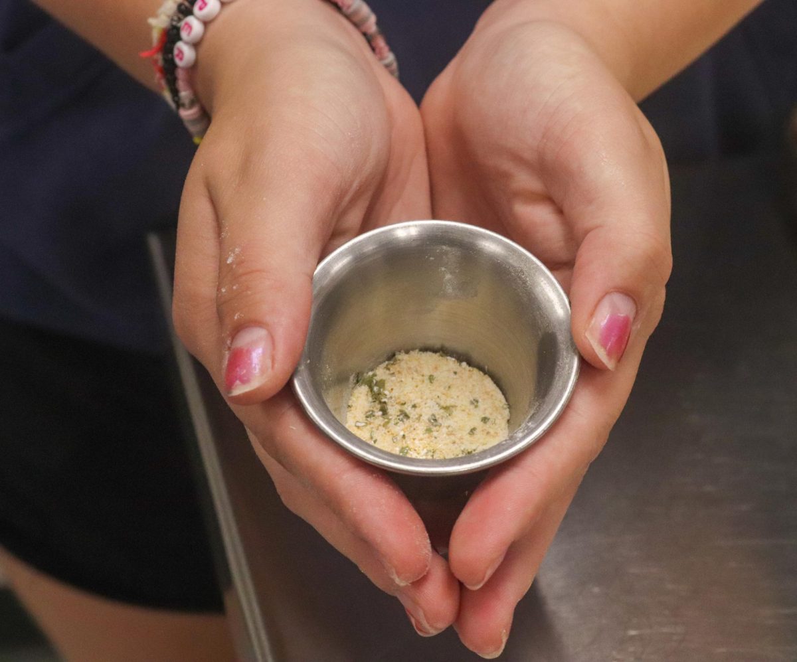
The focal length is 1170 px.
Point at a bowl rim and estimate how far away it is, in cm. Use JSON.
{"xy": [420, 463], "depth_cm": 25.7}
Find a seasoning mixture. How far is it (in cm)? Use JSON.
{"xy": [427, 406], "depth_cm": 30.9}
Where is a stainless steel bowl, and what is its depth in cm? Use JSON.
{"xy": [449, 319], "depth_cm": 31.9}
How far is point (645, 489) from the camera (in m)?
0.326
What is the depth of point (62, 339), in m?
0.393
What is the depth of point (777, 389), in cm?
35.1
